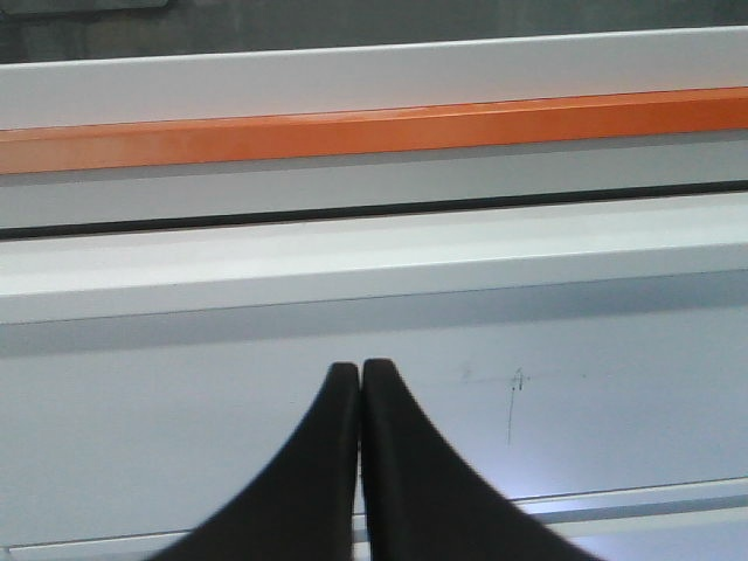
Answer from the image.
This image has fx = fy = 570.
fingertips to the orange bar under 67cm? True or false?

true

